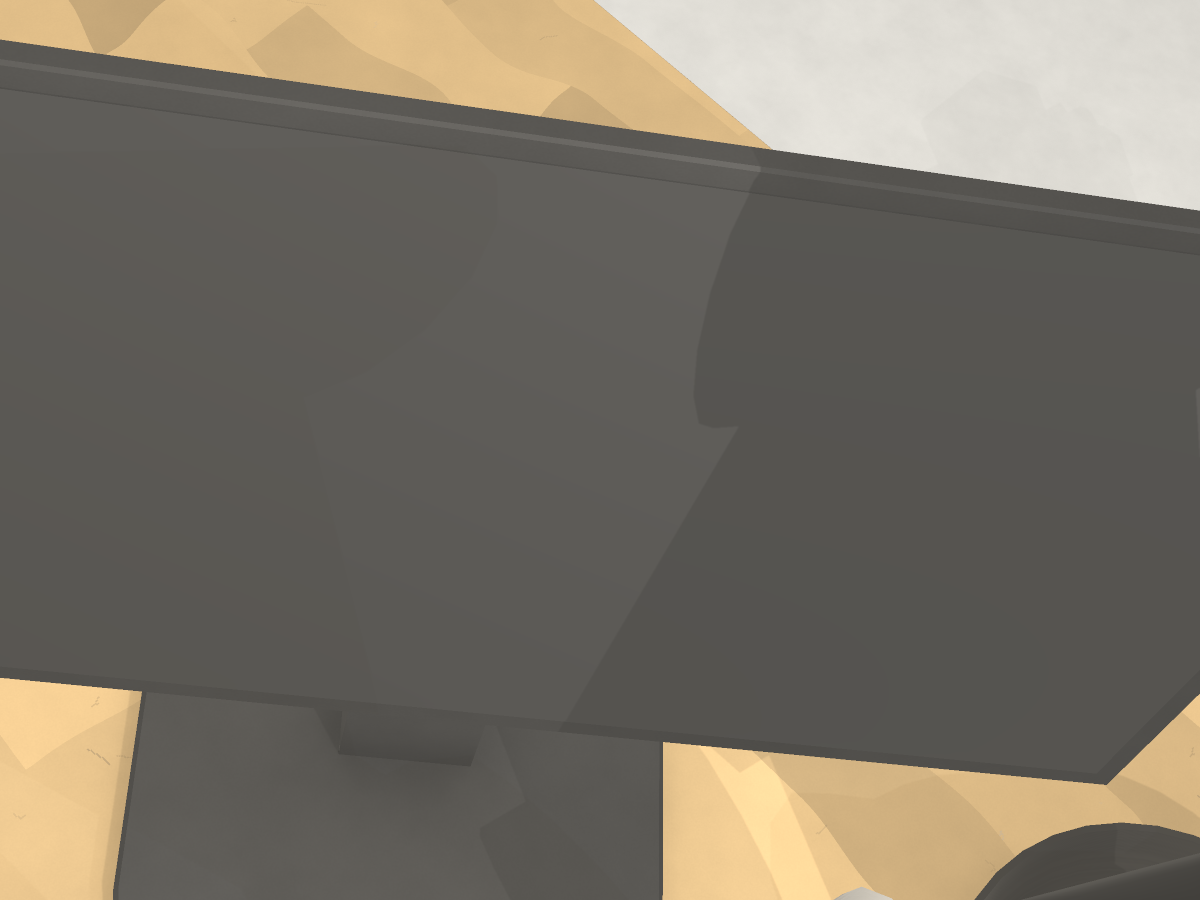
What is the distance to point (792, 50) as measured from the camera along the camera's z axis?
7.306 feet

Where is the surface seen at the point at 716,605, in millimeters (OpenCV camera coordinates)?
(40, 54, 730)

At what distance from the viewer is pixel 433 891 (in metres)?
0.844

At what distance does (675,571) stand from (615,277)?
0.166 meters

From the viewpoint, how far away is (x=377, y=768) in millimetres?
867

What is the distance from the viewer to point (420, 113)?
0.519 meters

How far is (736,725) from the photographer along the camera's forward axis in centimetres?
81.3

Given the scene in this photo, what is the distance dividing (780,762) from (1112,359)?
362mm

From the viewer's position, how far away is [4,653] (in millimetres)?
771

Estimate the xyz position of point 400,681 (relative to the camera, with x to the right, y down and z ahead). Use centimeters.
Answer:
(-7.5, 8.6, 78.5)

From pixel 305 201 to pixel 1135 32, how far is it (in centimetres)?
196.3

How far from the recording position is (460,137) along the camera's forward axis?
0.523 metres

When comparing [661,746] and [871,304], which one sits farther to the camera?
[661,746]

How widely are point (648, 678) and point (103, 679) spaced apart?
20.5 centimetres

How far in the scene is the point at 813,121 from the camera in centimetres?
217.9

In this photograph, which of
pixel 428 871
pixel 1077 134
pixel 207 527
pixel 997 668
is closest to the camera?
pixel 207 527

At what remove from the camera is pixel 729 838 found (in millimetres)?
892

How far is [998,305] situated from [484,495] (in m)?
0.181

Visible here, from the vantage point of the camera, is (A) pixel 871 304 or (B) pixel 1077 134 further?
(B) pixel 1077 134

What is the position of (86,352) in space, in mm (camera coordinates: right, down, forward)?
(-148, -28, 605)

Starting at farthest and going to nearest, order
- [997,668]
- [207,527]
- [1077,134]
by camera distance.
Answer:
[1077,134] > [997,668] > [207,527]

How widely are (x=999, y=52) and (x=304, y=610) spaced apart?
171.0 cm

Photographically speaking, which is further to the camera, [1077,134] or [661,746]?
[1077,134]
